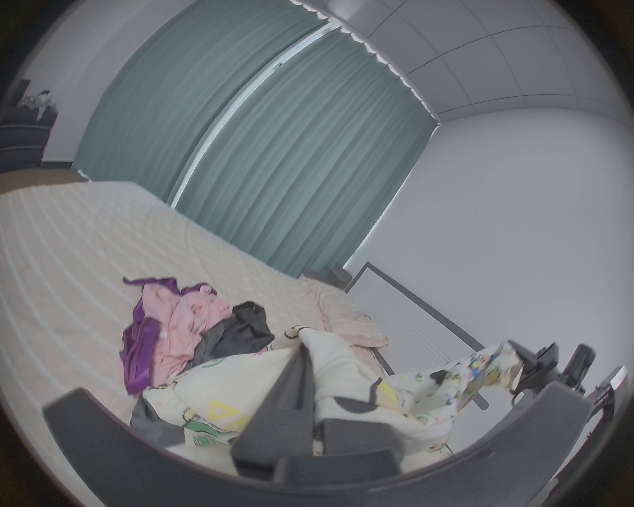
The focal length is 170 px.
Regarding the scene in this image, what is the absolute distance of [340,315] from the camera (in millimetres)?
975

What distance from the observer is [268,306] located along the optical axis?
0.770 meters

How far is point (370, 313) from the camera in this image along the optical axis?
118.6 centimetres

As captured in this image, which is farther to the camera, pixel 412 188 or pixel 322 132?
pixel 412 188

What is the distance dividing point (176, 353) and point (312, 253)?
1.543 metres

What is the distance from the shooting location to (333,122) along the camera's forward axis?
134.3 centimetres

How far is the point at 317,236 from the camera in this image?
1.700 metres

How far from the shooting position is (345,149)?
4.793ft

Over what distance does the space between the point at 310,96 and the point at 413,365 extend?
2.158 m

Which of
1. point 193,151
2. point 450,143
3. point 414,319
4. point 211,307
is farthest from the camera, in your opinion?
point 450,143

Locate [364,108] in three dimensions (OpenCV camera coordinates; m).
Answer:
(0.487, -1.446, 1.354)

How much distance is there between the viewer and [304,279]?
140.9 cm

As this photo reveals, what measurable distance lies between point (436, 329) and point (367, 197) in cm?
135.4

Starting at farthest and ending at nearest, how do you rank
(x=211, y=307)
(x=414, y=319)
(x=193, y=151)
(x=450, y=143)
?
(x=450, y=143)
(x=193, y=151)
(x=414, y=319)
(x=211, y=307)

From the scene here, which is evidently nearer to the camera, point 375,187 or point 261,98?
point 261,98

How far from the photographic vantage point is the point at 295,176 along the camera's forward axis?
4.709 ft

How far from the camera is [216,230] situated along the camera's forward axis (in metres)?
1.395

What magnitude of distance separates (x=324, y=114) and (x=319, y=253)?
4.435ft

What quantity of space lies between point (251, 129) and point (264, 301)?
137.0 cm

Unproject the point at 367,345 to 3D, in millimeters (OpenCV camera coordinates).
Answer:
(308, 551, 920)

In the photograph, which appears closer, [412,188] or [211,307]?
[211,307]

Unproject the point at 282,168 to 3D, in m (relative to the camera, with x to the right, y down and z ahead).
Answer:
(-0.293, -0.738, 1.383)

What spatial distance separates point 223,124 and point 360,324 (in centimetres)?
181.6
